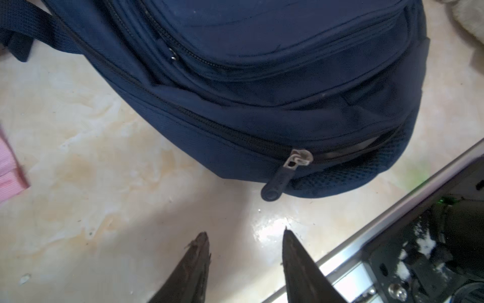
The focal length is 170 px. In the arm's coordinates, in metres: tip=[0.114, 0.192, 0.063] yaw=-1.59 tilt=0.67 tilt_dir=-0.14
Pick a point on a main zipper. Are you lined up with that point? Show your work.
Main zipper: pixel (209, 125)
Where the gripper would land, going straight down: (236, 224)
Offset right in the picture: about -0.022 m
Offset up in the picture: about 0.069 m
Picture right, in the arm's axes = (cos(yaw), sin(yaw)) = (cos(-1.59), sin(-1.59)) = (-0.019, -1.000)
Picture up, in the arm's axes = (-sin(yaw), cos(yaw)) = (1.000, -0.019)
Move = offset right * picture right + offset up * picture up = -0.022 * (-0.019, -1.000) + 0.069 * (1.000, -0.019) = (0.069, 0.021) m
Target = tip + move = (0.114, 0.192) + (0.069, 0.021) = (0.183, 0.213) m
Length of the move = sqrt(0.069^2 + 0.021^2) = 0.072 m
Lined up (within 0.02 m)? 0.072 >= 0.02, so no
